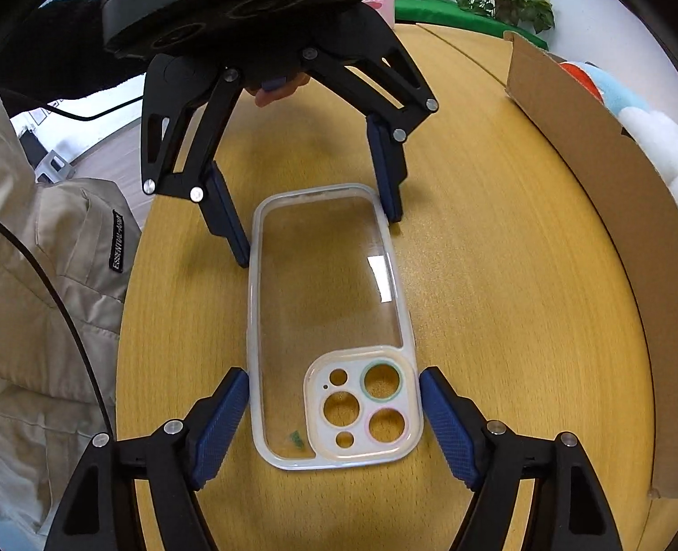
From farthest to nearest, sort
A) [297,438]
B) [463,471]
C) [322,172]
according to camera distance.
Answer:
1. [322,172]
2. [297,438]
3. [463,471]

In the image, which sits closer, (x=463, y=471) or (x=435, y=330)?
(x=463, y=471)

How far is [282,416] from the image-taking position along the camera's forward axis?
0.121m

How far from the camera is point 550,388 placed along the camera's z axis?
11.2cm

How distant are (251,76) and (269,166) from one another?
99 mm

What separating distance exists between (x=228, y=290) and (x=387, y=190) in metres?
0.112

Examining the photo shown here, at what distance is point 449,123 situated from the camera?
0.220 metres

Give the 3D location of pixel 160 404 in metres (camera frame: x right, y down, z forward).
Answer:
(-0.106, 0.074, 0.125)

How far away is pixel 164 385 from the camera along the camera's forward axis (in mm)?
131

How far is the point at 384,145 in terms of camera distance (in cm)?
14.2

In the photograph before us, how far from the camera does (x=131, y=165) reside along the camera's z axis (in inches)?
60.65

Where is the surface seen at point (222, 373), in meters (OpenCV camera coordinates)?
(-0.062, 0.052, 0.132)

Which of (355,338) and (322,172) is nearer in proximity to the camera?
(355,338)

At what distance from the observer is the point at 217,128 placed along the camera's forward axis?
117 millimetres

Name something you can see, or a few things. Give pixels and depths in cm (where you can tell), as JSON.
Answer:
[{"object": "case", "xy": [328, 329], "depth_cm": 14.1}, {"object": "cardboard box", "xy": [606, 212]}, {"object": "beige jacket", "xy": [36, 302]}]

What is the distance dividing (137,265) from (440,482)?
0.246m

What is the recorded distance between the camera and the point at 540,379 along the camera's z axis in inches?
4.54

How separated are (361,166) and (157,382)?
20.3 cm
